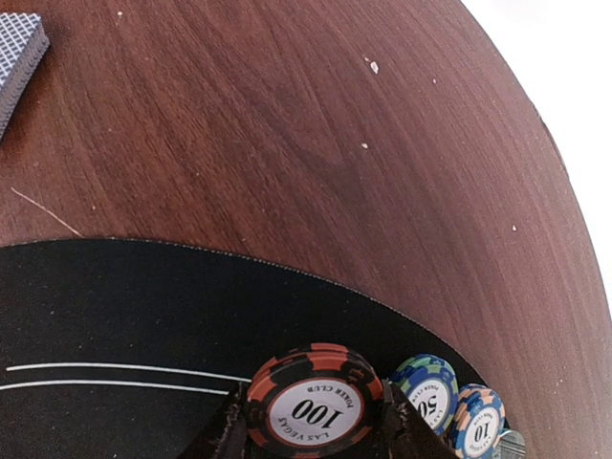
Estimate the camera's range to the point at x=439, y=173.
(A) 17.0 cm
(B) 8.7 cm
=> A
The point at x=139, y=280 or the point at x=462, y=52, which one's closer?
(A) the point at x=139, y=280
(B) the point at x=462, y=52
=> A
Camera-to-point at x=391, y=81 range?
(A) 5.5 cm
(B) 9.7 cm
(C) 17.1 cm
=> C
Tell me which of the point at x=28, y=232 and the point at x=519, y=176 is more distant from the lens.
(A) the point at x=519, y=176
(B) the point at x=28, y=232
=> A
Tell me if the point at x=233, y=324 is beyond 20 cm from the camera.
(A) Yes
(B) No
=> B
